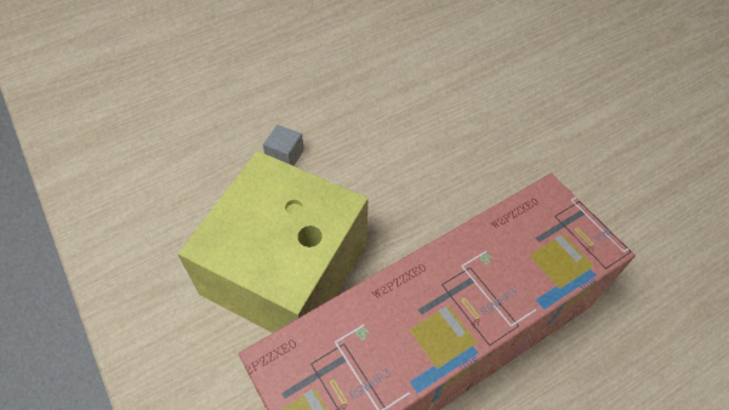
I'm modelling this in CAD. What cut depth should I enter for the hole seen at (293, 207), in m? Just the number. 0.005
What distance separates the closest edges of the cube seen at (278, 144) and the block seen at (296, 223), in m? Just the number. 0.034
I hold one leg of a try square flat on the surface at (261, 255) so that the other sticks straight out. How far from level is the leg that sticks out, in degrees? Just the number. 90
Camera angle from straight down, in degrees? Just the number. 33
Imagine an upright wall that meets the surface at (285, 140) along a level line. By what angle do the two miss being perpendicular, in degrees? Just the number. 0
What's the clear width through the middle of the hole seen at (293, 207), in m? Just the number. 0.012
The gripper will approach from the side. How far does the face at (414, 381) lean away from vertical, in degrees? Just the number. 90
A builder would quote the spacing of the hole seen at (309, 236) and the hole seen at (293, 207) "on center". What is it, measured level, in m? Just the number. 0.026
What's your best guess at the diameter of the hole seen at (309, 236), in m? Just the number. 0.017
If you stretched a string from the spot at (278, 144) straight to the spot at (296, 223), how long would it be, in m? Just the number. 0.113
